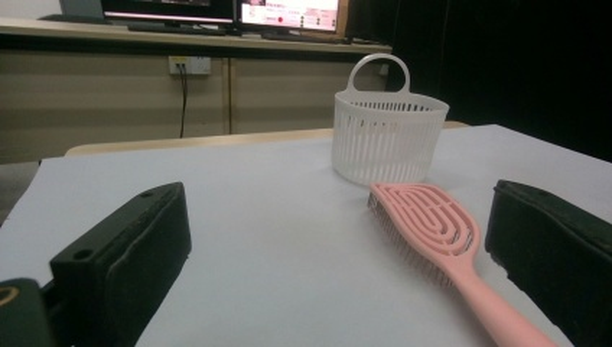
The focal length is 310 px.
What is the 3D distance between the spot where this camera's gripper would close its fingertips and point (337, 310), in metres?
0.127

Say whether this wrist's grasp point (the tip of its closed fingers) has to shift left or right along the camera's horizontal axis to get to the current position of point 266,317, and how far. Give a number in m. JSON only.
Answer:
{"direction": "left", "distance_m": 0.035}

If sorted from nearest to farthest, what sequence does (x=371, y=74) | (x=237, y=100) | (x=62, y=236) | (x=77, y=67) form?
(x=62, y=236)
(x=77, y=67)
(x=237, y=100)
(x=371, y=74)

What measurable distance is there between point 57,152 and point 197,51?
713mm

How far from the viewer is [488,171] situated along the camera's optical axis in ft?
1.465

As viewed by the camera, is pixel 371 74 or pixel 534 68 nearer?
pixel 534 68

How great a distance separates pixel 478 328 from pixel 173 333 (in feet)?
0.630

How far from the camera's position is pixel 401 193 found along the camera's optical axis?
0.978 feet

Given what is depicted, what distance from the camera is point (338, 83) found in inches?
67.88

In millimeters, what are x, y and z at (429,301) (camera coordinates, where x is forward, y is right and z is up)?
(221, 88, -91)

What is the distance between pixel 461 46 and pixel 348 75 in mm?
585

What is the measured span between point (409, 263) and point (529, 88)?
1.087 meters

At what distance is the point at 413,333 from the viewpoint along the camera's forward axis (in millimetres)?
196

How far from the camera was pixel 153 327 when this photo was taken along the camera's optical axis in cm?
18.3

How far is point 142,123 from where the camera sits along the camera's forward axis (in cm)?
136.3

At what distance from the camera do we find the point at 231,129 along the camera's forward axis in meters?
1.573

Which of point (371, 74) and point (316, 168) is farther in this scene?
point (371, 74)

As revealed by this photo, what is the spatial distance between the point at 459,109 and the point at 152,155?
131.2cm

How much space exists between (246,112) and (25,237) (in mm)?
1379

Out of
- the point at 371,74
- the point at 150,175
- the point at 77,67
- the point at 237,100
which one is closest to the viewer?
the point at 150,175

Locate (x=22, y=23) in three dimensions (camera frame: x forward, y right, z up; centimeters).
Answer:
(113.5, -103.0, 54.3)

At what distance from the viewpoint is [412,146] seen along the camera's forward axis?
13.56 inches

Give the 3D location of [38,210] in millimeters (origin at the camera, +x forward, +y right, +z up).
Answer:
(273, -235, -33)

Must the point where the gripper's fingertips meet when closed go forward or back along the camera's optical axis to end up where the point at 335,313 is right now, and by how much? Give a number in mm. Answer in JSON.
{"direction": "forward", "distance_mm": 92}

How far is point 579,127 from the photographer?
88.6cm

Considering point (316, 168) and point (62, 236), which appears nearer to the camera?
point (62, 236)

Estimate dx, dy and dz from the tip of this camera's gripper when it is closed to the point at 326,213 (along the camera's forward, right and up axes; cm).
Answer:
(19.9, 1.1, -3.3)
